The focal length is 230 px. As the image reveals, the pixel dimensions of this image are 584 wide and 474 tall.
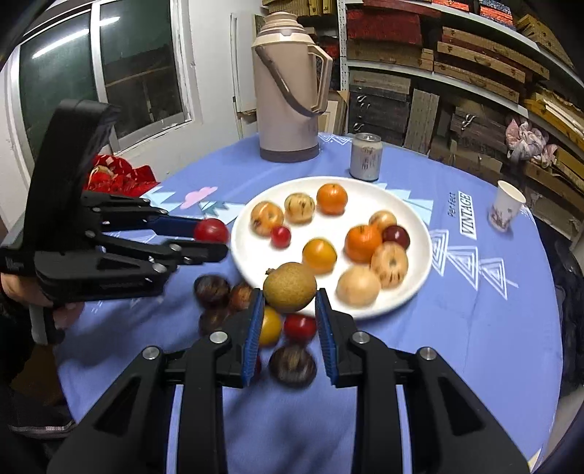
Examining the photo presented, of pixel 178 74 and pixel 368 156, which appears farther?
pixel 178 74

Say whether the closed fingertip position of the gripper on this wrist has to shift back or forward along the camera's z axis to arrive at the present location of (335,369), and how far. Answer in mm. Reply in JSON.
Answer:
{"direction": "back", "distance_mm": 64}

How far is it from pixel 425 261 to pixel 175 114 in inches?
62.55

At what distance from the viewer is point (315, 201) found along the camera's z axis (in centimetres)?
36.5

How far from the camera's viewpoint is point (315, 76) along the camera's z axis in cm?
41.4

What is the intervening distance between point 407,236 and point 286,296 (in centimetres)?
20.1

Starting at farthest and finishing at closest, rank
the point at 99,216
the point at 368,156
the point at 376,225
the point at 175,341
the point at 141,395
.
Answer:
the point at 368,156 > the point at 376,225 > the point at 175,341 > the point at 99,216 > the point at 141,395

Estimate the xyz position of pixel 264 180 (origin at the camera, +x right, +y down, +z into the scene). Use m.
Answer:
(-0.050, -0.124, 0.452)

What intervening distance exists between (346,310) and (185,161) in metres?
1.440

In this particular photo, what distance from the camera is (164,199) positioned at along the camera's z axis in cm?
42.6

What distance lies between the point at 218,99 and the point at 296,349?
1586 millimetres

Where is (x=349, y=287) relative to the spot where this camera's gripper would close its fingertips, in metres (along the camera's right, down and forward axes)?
(0.058, 0.010, 0.081)

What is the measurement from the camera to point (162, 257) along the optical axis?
0.409 ft

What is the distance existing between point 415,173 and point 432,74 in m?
0.930

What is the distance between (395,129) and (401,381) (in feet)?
4.761

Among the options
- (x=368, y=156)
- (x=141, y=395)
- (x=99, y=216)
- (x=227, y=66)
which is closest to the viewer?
(x=141, y=395)

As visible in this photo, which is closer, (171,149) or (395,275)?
(395,275)

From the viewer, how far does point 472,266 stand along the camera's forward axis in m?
0.248

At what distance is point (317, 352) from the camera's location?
0.195 metres

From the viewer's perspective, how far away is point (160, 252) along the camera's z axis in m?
0.124

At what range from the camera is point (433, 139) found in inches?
44.54

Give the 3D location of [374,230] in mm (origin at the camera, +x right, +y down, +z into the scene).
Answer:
(101, -12, 250)

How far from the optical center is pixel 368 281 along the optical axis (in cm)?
20.7

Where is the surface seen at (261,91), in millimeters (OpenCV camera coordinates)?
(-61, -338, 428)

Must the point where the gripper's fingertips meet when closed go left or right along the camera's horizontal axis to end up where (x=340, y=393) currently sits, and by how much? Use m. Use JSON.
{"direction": "right", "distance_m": 0.045}

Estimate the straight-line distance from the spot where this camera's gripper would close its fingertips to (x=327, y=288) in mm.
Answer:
121

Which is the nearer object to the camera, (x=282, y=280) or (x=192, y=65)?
(x=282, y=280)
